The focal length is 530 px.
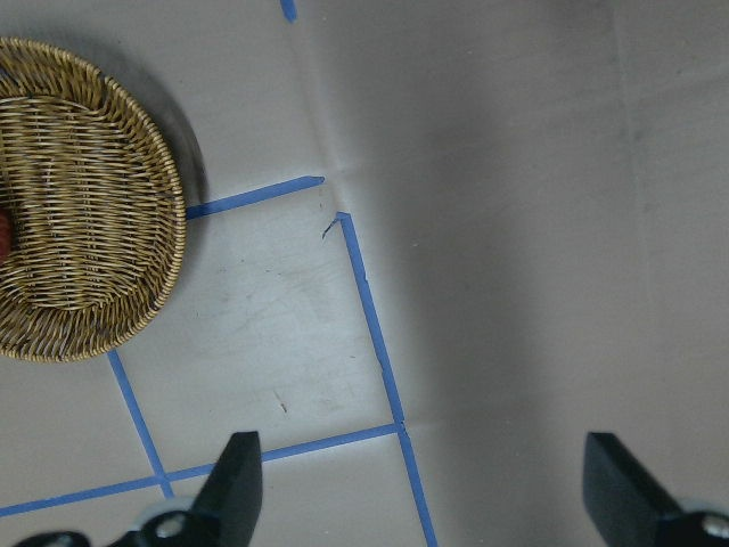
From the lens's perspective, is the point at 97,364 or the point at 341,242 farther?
the point at 97,364

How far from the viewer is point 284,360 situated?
486 mm

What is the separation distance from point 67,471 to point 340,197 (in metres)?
0.385

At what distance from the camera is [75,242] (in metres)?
0.452

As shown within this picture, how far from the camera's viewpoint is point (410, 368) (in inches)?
19.11

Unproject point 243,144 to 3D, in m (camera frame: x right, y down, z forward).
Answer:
(-0.107, -0.105, 0.434)

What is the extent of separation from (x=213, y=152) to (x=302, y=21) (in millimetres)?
125

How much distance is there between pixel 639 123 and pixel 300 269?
302mm

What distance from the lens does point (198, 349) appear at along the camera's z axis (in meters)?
0.484

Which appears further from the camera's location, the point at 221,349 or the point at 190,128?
the point at 221,349

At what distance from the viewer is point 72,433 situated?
51.1 centimetres

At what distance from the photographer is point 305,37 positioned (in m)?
0.411

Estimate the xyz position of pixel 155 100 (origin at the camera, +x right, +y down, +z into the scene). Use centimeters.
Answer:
(-17.5, -13.8, 42.5)

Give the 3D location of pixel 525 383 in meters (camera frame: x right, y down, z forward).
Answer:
(0.139, 0.102, 0.488)

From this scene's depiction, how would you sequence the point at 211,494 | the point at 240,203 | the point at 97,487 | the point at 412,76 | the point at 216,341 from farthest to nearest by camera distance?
the point at 97,487 → the point at 216,341 → the point at 240,203 → the point at 412,76 → the point at 211,494

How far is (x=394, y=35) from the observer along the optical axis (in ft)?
1.342

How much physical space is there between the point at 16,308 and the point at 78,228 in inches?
3.68

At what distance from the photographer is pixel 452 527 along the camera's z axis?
532mm

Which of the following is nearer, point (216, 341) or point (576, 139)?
point (576, 139)

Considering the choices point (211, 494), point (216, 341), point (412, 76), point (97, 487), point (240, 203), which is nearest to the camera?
point (211, 494)

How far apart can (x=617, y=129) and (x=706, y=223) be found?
0.374 feet

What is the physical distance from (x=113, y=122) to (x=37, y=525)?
0.421 m

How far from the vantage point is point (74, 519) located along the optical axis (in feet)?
1.767
